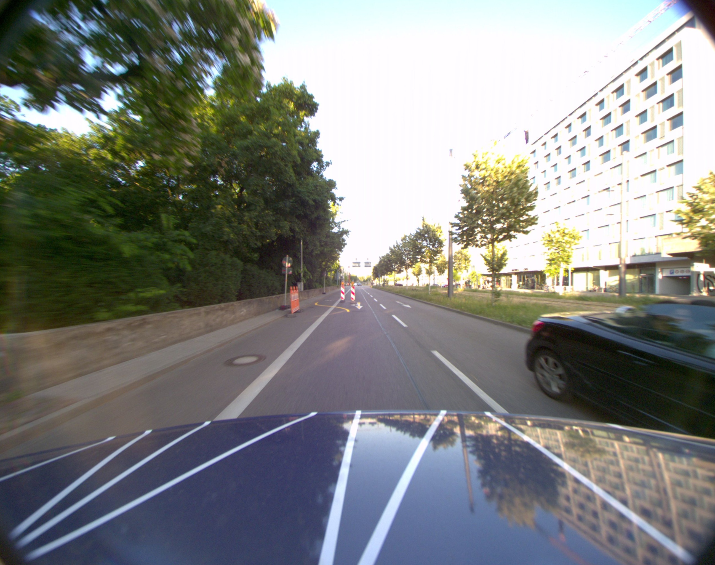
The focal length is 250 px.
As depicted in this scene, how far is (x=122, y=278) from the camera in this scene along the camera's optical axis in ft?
18.3

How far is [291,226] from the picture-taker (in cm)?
1430

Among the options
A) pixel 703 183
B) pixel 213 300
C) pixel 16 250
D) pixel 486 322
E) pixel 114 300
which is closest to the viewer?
pixel 16 250

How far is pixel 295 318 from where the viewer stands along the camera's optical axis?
1141 centimetres

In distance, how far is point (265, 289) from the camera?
14.8 metres

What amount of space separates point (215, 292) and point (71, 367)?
6.54 meters

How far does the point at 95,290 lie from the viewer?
502 centimetres

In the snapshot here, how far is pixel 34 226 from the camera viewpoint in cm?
461

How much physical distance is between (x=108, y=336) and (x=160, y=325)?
1137 mm

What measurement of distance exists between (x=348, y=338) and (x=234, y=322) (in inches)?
172

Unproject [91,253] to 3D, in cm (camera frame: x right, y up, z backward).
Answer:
(-574, 68, -539)

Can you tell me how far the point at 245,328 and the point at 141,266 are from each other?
353cm

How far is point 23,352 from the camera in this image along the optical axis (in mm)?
3276

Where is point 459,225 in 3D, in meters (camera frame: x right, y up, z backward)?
(4.93, 2.90, -12.28)

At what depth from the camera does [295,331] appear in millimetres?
8687

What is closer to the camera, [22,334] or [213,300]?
[22,334]

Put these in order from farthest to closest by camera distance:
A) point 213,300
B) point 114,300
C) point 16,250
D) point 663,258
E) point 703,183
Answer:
point 663,258, point 703,183, point 213,300, point 114,300, point 16,250

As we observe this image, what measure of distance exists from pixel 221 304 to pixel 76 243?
571 cm

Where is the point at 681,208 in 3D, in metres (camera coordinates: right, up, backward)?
(16.20, 3.83, -12.60)

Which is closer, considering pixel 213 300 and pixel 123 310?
pixel 123 310

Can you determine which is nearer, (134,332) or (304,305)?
(134,332)

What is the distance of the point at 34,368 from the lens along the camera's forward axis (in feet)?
11.1

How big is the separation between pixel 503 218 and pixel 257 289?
12.6 meters
